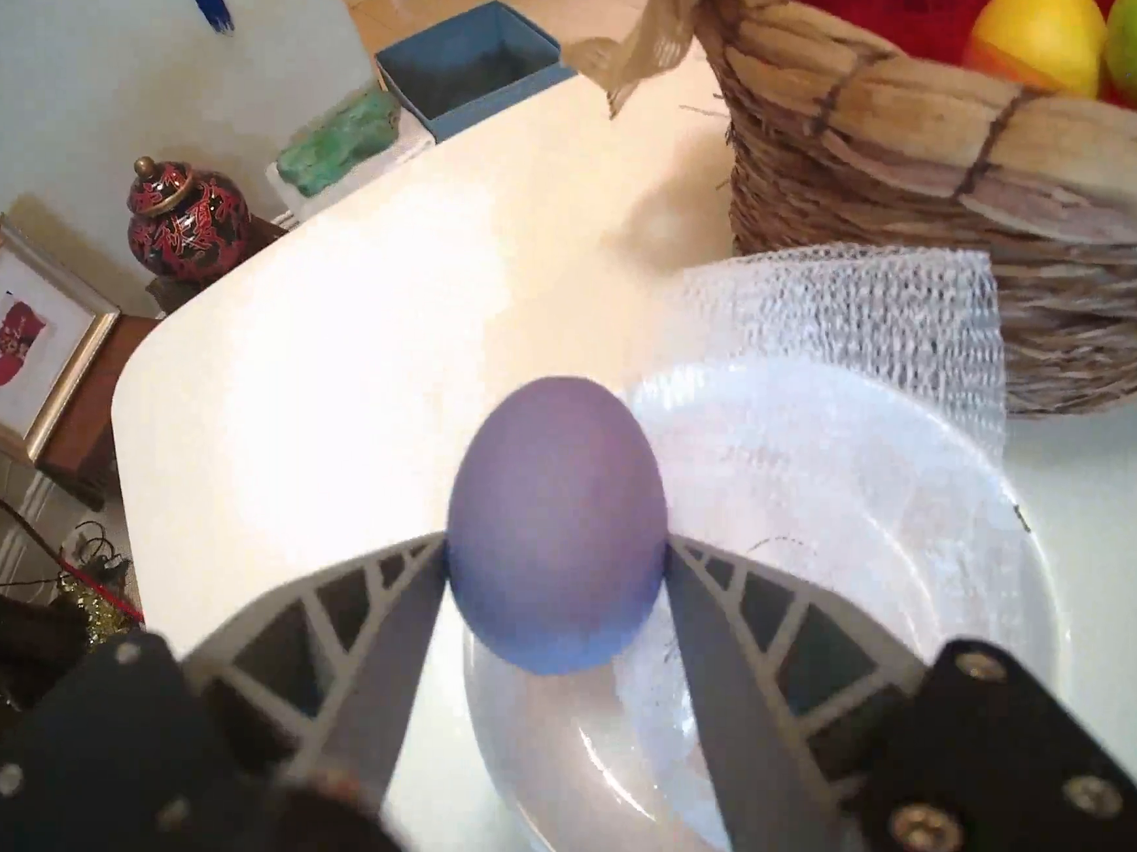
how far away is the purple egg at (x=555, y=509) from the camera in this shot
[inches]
4.5
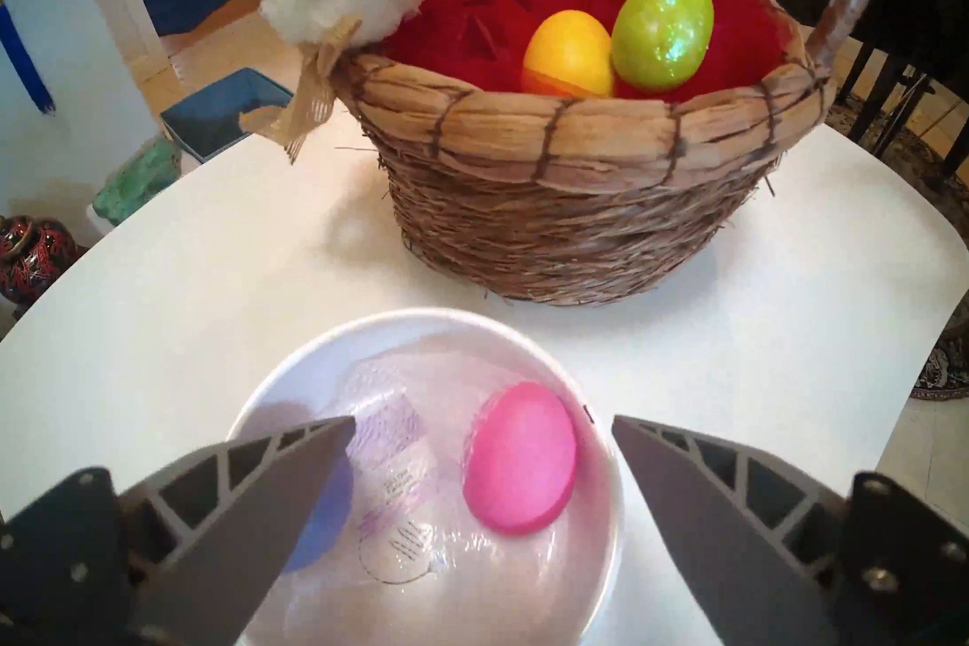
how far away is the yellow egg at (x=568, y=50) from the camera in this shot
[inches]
6.1
